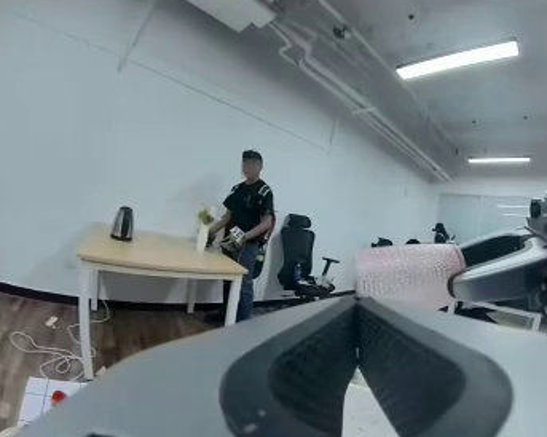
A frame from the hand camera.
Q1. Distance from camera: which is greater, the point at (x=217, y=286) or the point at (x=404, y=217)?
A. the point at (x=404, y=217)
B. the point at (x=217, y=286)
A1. A

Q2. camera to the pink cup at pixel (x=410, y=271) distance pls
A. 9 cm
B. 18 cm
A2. B

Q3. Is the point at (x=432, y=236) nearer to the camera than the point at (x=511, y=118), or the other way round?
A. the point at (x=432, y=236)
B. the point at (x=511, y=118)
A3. B

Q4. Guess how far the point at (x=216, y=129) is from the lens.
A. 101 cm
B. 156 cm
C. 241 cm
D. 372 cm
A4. C

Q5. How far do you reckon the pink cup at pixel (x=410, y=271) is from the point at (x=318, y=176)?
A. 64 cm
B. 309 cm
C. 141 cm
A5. B

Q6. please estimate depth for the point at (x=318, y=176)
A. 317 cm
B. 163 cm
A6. A

